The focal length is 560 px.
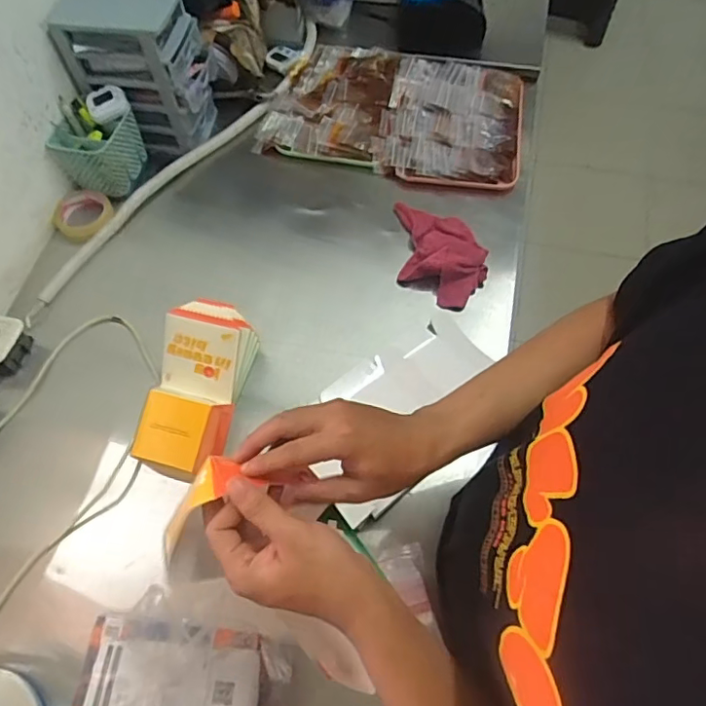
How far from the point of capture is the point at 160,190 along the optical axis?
1.019 meters

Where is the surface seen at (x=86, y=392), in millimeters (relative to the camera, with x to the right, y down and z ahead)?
(-476, 71, 988)

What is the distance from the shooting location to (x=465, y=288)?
87.4 cm

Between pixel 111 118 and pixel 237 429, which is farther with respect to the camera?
pixel 111 118

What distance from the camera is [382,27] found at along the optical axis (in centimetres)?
116.7

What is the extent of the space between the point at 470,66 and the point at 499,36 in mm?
254

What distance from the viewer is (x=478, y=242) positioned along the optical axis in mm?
889

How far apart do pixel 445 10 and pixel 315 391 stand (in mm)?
810

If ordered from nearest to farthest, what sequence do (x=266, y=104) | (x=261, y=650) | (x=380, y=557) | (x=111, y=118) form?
(x=261, y=650)
(x=380, y=557)
(x=111, y=118)
(x=266, y=104)

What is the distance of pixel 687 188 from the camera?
1.915 metres

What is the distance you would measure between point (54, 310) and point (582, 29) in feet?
6.943

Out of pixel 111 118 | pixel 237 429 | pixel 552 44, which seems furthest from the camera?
pixel 552 44

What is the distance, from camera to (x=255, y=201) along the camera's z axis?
1.048m

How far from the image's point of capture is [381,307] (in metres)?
0.884

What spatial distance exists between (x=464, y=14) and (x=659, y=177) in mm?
1140

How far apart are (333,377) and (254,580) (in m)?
0.486

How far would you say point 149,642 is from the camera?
0.566m

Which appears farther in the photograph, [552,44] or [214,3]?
[552,44]

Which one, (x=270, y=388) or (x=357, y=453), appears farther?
(x=270, y=388)

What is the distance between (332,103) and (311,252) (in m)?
0.348

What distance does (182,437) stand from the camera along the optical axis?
2.366ft

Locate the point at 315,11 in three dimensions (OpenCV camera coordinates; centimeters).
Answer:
(-7.5, -68.6, 111.8)

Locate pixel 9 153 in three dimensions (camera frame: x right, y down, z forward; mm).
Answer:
(-524, -304, 843)
